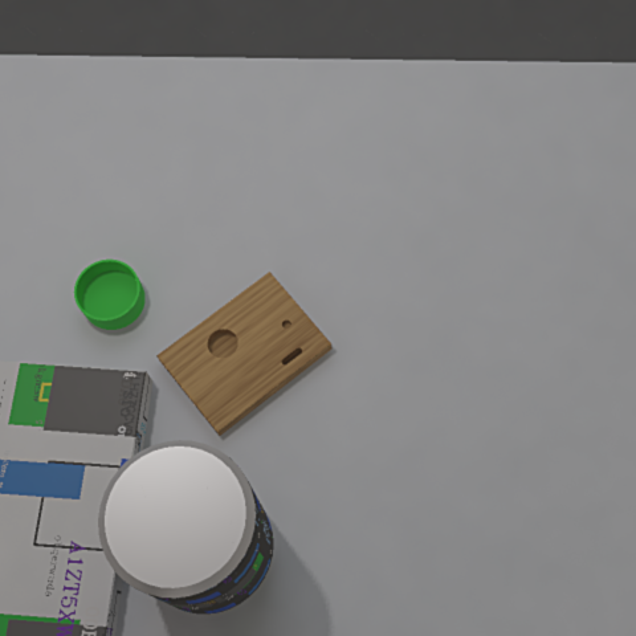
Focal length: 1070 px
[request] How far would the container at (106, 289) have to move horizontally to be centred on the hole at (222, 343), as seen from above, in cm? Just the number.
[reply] 7.6
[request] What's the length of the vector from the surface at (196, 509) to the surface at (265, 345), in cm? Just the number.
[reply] 15.3
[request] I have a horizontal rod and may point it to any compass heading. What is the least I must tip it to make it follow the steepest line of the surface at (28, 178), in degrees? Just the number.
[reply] 0
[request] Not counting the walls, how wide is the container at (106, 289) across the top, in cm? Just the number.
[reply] 3.6
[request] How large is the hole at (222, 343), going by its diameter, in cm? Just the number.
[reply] 1.8
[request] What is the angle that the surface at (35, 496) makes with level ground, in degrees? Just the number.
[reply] 0
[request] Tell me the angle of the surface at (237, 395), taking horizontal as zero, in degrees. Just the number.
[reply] 0
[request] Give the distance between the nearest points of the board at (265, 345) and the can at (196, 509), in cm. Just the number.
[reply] 2.7
